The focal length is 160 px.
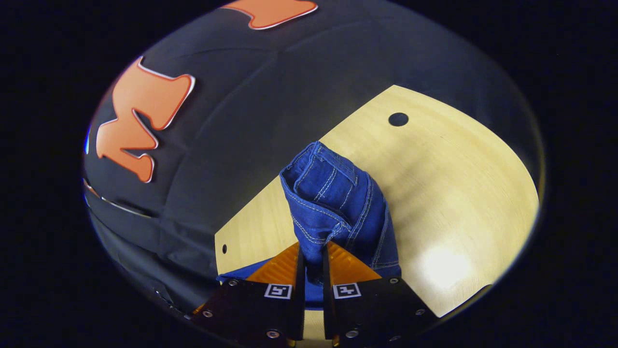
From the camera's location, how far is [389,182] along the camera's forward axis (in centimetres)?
27.8

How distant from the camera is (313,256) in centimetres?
12.0

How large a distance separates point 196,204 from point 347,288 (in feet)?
1.942

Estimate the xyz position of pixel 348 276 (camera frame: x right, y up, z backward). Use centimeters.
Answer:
(2.5, -7.2, -7.8)

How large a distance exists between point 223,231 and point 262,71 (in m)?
0.741

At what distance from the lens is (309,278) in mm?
113

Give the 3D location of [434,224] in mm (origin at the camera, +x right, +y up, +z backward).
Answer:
(210, -90, -186)

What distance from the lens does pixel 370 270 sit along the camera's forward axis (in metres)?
0.083

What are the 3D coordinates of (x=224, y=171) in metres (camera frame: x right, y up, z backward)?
(-0.249, 0.019, -0.401)

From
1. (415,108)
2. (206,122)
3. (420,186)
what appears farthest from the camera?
(415,108)

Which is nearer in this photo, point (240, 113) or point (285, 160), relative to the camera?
point (240, 113)

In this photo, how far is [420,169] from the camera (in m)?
0.245

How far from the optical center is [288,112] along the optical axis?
13.52 inches

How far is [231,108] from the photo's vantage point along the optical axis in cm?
26.8

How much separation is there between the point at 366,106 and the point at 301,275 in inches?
19.85

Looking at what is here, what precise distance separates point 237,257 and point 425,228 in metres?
0.608

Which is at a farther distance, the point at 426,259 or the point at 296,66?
the point at 296,66

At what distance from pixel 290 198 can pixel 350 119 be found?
0.396 meters

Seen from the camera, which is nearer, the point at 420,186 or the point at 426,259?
the point at 426,259

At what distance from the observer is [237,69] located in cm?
20.1

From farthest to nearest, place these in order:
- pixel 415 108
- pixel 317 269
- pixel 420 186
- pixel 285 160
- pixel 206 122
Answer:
pixel 285 160 > pixel 415 108 > pixel 206 122 > pixel 420 186 > pixel 317 269

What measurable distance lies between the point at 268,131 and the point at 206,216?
494 mm

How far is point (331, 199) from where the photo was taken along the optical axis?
0.503 feet
